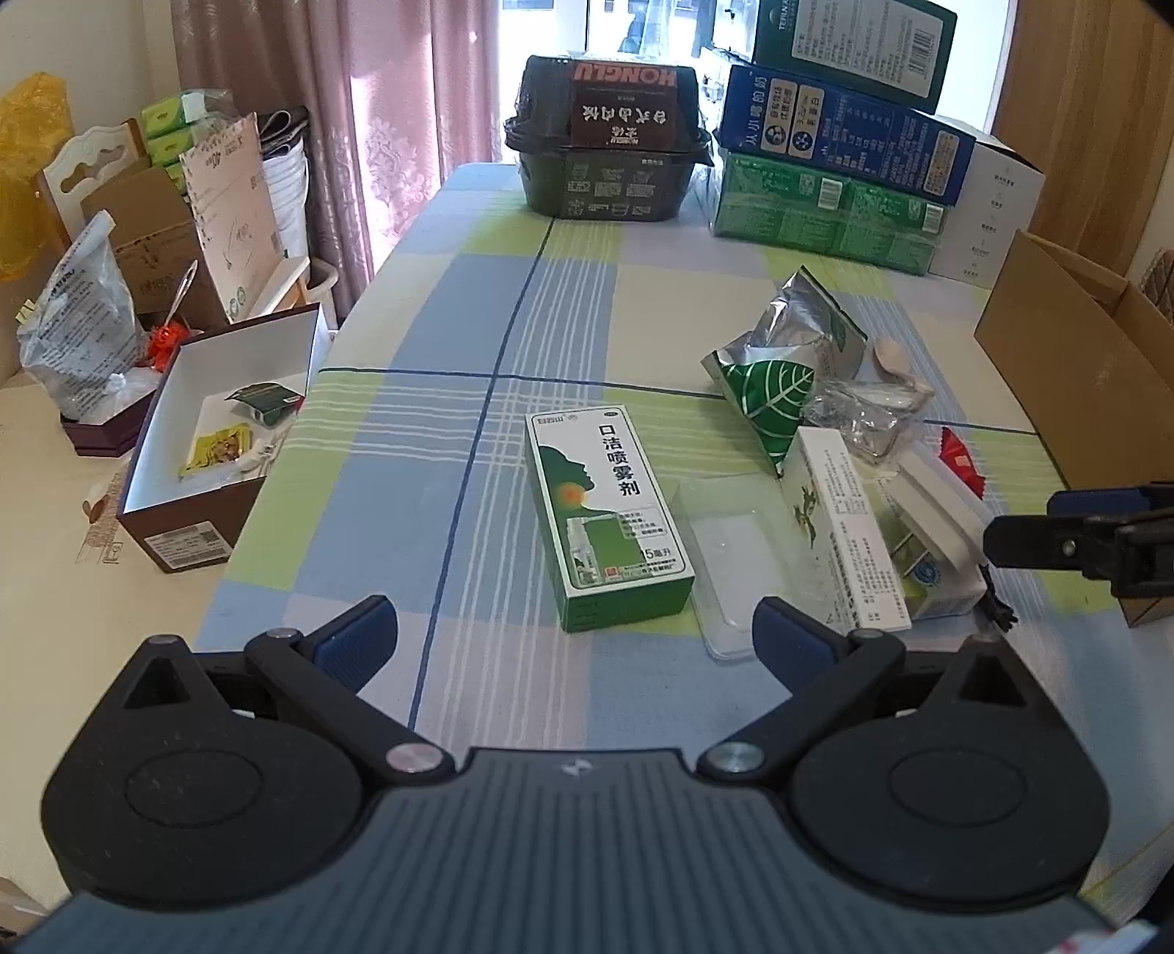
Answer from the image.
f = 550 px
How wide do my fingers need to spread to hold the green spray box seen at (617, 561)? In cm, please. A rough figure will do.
6cm
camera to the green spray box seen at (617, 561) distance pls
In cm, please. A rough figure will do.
23cm
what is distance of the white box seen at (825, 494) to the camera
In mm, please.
246mm
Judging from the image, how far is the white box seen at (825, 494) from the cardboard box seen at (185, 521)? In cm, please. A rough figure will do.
59cm
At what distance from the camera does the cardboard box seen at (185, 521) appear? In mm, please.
475mm
